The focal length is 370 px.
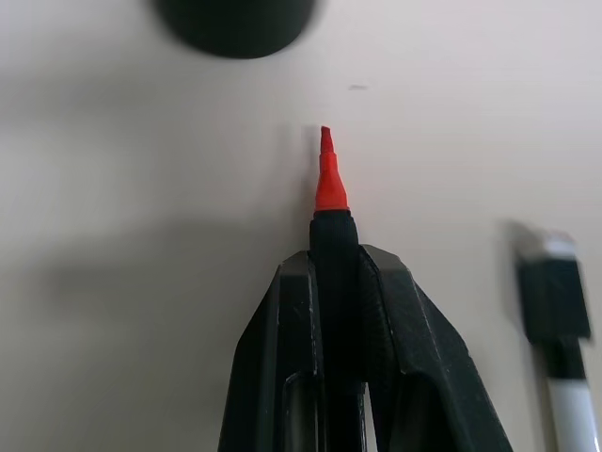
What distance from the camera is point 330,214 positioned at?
96 mm

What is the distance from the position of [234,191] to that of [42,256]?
5.4 centimetres

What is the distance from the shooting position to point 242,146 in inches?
4.50

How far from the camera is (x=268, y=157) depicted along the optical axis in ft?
0.37

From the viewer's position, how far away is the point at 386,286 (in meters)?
0.07

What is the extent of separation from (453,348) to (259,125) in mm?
86

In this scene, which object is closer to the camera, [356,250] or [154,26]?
[356,250]

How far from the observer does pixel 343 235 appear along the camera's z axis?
9.2 centimetres

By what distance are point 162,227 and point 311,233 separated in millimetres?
42

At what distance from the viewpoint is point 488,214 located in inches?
4.66

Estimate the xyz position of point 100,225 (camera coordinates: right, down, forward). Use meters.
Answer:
(-0.056, -0.001, 0.102)

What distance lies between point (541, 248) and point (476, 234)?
19 mm

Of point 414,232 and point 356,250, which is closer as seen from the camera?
point 356,250

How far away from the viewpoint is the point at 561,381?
0.334 feet

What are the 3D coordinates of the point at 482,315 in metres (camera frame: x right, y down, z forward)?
(0.053, 0.026, 0.109)

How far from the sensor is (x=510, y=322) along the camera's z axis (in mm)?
110

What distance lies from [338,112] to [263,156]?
30mm

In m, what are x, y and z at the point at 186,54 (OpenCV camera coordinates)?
(-0.039, -0.059, 0.124)

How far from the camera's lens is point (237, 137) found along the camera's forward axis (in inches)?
4.54

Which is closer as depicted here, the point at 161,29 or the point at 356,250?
the point at 356,250
